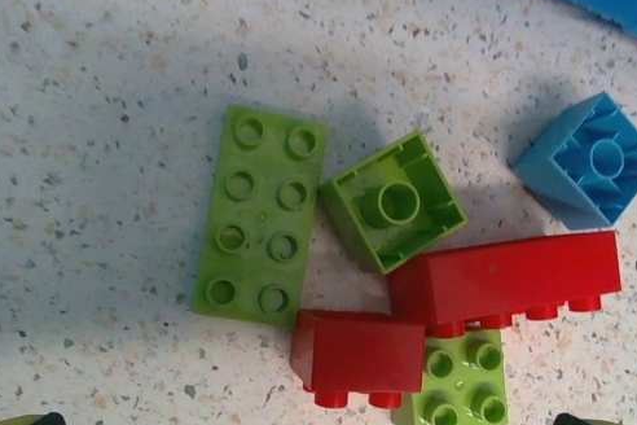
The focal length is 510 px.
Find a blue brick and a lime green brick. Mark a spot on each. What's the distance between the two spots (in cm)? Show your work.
Blue brick: pixel (592, 161), depth ≈ 16.9 cm
Lime green brick: pixel (460, 401), depth ≈ 15.3 cm
Gap in the image plane ≈ 9.1 cm
Depth gap = 16.9 - 15.3 = 1.6 cm
Distance = √(gap in the image plane² + depth gap²) = √(9.1² + 1.6²) = 9.2 cm
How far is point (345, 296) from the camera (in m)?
0.166
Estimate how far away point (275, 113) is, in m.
0.152
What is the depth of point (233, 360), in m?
0.158
